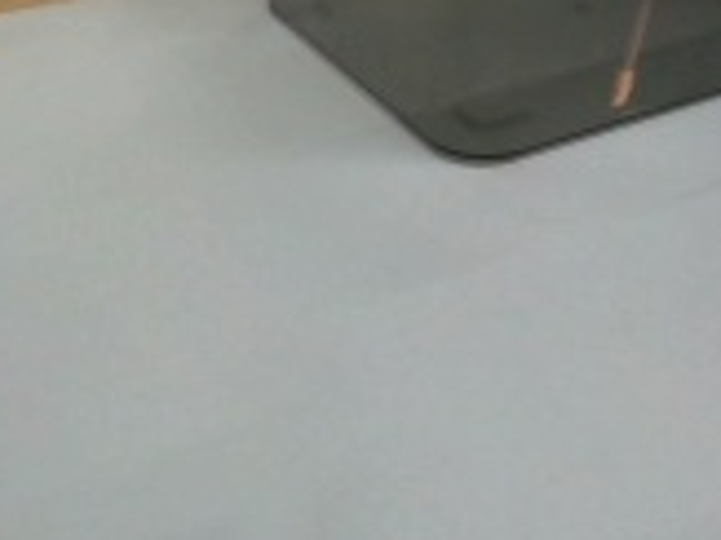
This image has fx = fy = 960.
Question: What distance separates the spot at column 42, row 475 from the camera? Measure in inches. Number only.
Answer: 8.3

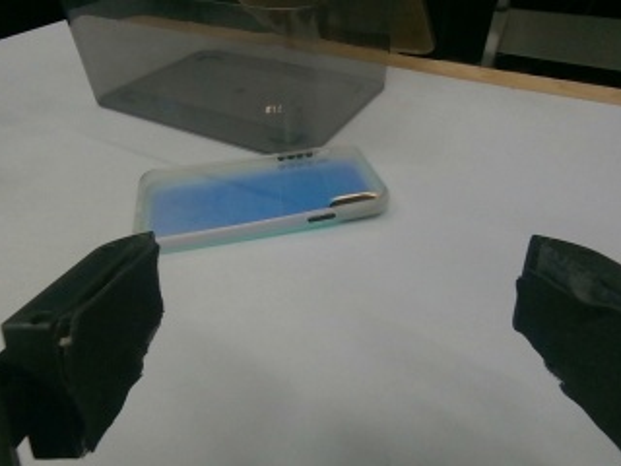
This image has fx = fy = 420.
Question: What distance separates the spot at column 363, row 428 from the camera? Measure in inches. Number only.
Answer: 6.2

